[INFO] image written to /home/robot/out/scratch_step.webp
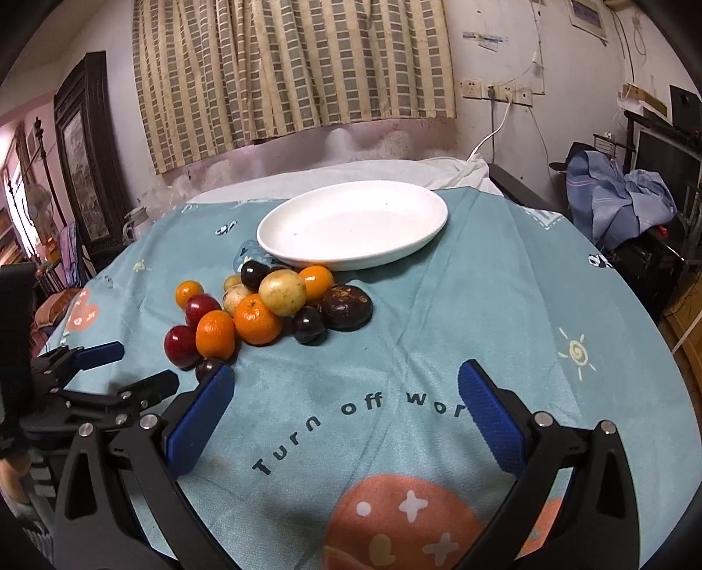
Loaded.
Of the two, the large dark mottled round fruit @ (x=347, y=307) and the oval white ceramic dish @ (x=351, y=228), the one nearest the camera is the large dark mottled round fruit.
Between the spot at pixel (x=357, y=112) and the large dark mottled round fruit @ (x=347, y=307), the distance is 94.4 centimetres.
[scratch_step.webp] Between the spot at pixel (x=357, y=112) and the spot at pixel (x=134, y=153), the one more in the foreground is the spot at pixel (x=357, y=112).
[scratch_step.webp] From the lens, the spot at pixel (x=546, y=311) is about 18.0 centimetres away.
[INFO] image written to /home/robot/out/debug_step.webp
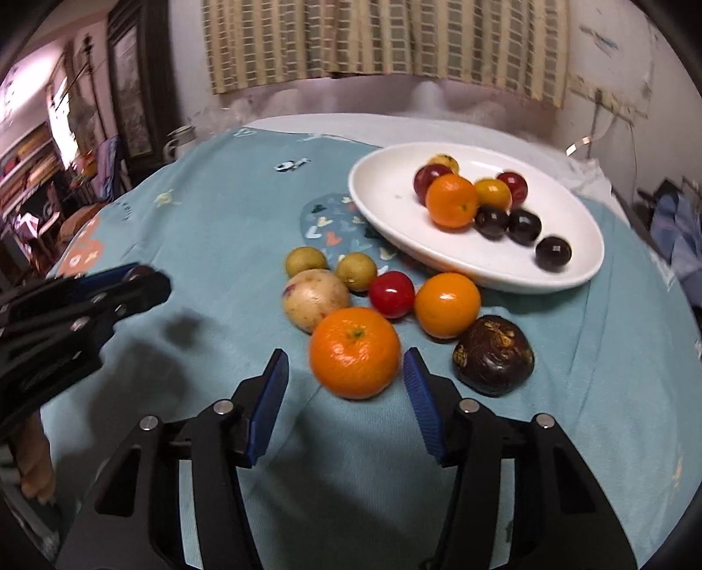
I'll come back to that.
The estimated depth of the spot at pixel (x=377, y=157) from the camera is 27.5 centimetres.
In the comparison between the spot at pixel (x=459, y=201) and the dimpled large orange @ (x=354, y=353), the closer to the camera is the dimpled large orange @ (x=354, y=353).
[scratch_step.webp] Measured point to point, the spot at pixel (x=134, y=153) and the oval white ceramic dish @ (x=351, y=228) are 162.9 centimetres apart.
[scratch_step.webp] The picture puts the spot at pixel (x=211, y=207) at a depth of 59.7 centimetres.
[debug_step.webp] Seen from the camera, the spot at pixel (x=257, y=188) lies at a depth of 29.9 centimetres.
